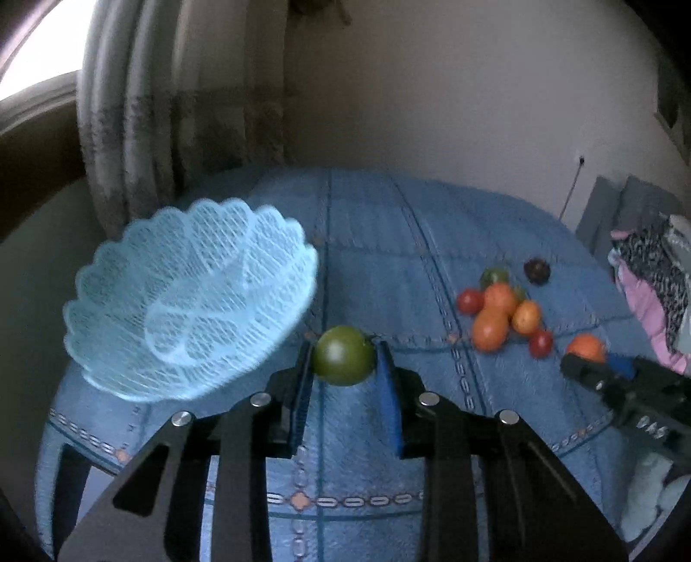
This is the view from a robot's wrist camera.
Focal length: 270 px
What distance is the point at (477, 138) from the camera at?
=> From the viewpoint of this photo, the point at (477, 138) is 99.6 cm away.
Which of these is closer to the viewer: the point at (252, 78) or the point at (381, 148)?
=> Between the point at (252, 78) and the point at (381, 148), the one that comes first in depth is the point at (252, 78).
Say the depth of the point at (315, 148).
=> Measured from the camera, the point at (315, 148) is 107.7 cm away.
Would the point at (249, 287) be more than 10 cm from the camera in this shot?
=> Yes.
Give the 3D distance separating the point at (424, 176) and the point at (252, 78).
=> distance from the point at (424, 176) to the point at (252, 78) is roughly 89.9 cm
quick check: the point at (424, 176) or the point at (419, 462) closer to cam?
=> Comparing the point at (424, 176) and the point at (419, 462), the smaller distance from the camera belongs to the point at (419, 462).
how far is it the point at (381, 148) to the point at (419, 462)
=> A string stretched from the point at (381, 148) to the point at (419, 462) would measure 118.6 cm.
